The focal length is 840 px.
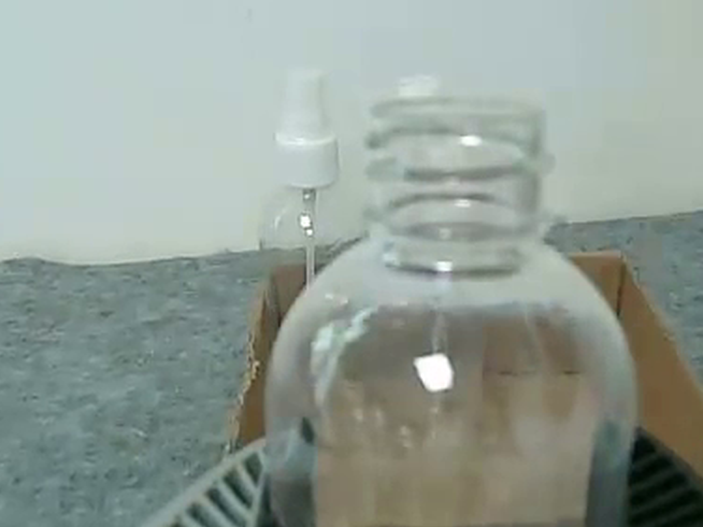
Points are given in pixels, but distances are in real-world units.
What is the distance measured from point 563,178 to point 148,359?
32.4 cm

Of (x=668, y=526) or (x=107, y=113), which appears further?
(x=107, y=113)

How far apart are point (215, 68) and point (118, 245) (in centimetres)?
14.7

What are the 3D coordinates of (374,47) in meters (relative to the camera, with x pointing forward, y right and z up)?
(0.555, 0.016, 0.140)

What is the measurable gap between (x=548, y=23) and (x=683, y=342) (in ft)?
0.772

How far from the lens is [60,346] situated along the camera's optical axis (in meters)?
0.499

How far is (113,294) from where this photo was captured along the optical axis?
550 millimetres

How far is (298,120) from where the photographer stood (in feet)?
1.093

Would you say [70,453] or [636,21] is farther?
[636,21]

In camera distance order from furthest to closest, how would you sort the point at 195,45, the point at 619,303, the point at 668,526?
1. the point at 195,45
2. the point at 619,303
3. the point at 668,526

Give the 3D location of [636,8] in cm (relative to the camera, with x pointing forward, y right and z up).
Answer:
(55.5, 18.9, 16.9)

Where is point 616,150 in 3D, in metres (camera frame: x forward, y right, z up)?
(0.608, 0.193, 0.083)

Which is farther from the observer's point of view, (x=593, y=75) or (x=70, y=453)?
(x=593, y=75)

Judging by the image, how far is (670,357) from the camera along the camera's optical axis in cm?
34.8

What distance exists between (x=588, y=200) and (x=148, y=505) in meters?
0.396

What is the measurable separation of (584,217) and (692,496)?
21.64 inches

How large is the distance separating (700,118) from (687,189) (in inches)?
2.22

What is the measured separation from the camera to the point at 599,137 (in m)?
0.602

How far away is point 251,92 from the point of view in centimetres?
56.4

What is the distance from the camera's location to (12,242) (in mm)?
604

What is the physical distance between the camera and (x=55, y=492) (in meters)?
0.392

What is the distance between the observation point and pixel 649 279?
50.9cm

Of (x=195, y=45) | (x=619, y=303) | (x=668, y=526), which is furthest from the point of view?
(x=195, y=45)
